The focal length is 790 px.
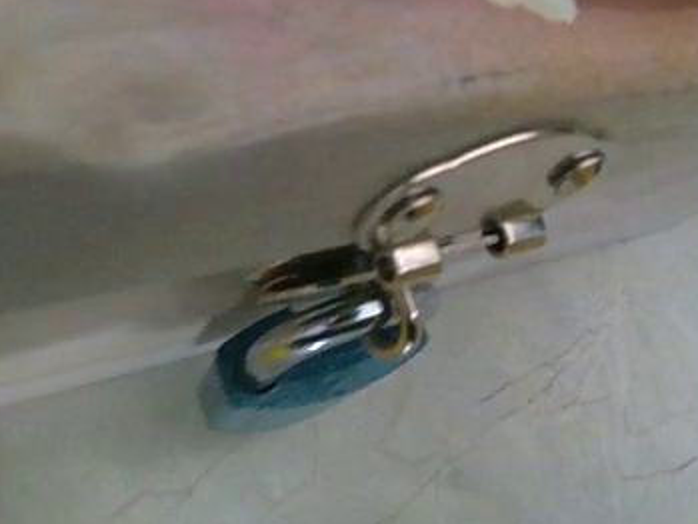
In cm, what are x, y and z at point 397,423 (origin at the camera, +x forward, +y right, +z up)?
(13.2, 0.8, -2.6)

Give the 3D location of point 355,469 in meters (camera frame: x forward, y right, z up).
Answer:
(0.127, 0.001, -0.032)

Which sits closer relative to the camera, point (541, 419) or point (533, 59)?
point (533, 59)

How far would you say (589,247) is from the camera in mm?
158

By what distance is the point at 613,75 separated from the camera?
0.054 m

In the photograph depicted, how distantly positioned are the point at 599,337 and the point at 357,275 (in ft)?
0.299

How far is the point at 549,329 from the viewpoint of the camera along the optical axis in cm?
15.1

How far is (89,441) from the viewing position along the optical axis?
112mm

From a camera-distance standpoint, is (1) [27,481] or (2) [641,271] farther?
(2) [641,271]

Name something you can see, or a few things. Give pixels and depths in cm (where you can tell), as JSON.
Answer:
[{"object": "table", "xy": [629, 463], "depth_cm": 14.8}, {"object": "padlock", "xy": [317, 353]}, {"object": "wire hasp", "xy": [499, 183]}]

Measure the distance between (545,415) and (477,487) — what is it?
2.0cm

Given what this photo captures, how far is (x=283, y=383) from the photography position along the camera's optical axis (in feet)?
0.307

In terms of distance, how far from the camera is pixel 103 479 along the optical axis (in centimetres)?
11.2

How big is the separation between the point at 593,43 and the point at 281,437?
3.38 inches

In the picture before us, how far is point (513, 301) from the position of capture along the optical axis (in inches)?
5.88

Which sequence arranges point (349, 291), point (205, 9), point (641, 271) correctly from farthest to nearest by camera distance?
point (641, 271)
point (349, 291)
point (205, 9)

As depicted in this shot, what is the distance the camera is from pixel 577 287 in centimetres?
15.7

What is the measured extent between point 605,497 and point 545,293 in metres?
0.038
